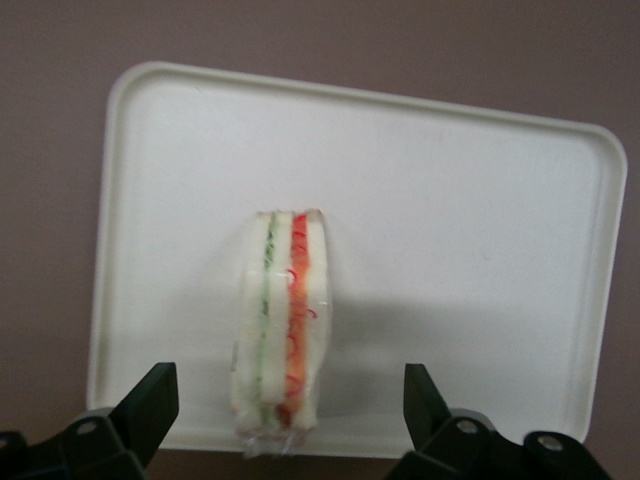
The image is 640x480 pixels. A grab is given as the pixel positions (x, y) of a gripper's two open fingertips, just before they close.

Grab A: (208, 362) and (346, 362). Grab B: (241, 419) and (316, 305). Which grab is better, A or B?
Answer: A

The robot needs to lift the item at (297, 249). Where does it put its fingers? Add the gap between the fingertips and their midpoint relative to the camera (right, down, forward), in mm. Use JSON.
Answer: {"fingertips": [[221, 352], [337, 341]], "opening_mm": 64, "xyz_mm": [-24, 56, 214]}

